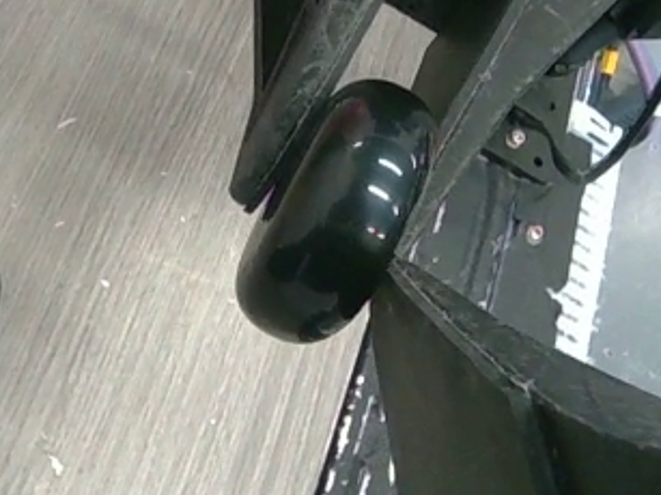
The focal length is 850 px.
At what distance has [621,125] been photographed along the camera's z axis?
56.0 centimetres

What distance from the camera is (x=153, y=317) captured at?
37.5 centimetres

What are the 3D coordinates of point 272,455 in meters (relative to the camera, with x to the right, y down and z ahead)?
(-0.027, 0.093, 0.390)

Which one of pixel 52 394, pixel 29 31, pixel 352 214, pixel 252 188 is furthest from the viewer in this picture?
pixel 29 31

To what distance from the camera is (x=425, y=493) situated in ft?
0.387

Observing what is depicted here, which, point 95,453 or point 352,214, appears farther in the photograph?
point 95,453

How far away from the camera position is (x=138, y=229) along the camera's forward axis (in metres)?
0.380

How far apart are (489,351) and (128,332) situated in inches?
11.30

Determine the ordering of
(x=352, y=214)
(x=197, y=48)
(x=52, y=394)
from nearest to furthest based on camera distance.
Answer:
1. (x=352, y=214)
2. (x=52, y=394)
3. (x=197, y=48)

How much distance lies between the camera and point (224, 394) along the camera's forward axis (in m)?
0.385

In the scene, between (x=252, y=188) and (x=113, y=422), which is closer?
(x=252, y=188)

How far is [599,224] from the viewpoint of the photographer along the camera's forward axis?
526 mm

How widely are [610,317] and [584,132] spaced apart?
114 millimetres

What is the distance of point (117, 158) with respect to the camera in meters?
0.383

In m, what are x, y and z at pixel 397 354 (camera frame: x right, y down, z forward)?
(0.009, 0.016, 0.130)

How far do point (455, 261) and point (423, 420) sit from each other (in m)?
0.352

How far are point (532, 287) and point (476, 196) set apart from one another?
5.7 cm

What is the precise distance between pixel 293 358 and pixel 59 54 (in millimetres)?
181

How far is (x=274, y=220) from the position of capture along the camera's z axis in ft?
0.455

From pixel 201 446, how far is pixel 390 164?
0.268 m

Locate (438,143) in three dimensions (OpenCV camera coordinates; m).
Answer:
(0.019, -0.019, 0.157)

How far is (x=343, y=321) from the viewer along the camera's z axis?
14.1 cm
